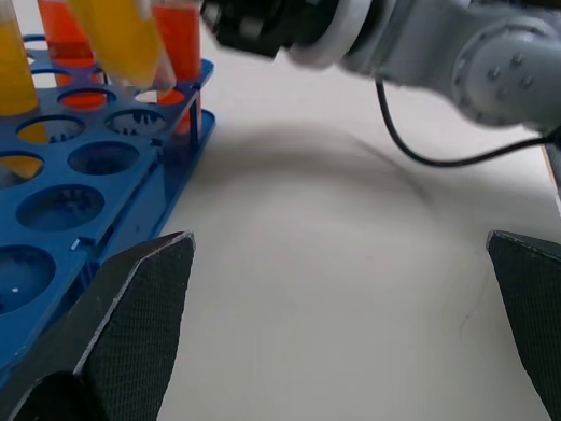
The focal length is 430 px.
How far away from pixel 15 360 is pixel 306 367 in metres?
0.097

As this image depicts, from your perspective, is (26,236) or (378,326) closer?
(26,236)

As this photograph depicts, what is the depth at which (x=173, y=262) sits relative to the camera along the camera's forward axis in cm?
9.0

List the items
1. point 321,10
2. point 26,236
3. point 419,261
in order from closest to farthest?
point 26,236
point 321,10
point 419,261

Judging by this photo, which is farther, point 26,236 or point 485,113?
point 485,113

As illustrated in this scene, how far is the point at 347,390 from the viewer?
0.518 ft

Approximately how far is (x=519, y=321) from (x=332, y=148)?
0.229 meters

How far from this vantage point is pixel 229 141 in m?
0.298

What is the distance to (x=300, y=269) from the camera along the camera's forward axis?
0.206m

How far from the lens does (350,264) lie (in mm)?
212

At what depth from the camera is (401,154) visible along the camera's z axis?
306 mm

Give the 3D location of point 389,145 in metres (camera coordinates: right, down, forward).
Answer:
(0.082, -0.049, 0.314)

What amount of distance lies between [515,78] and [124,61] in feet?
0.597

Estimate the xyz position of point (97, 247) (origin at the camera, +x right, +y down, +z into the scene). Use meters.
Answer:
(-0.065, 0.013, 0.154)

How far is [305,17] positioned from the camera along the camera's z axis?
0.586ft

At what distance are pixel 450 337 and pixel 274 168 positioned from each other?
148mm

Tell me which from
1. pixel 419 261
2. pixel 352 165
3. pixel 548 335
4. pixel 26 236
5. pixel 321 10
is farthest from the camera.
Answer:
pixel 352 165

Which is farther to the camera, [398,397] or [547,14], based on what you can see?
[547,14]

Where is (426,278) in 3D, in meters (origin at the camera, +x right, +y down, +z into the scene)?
(0.073, 0.034, 0.208)

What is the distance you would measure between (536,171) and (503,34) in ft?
0.496

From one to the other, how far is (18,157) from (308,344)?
0.486 ft

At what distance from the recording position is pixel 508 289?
9.0 cm

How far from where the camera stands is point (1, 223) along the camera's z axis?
151 millimetres
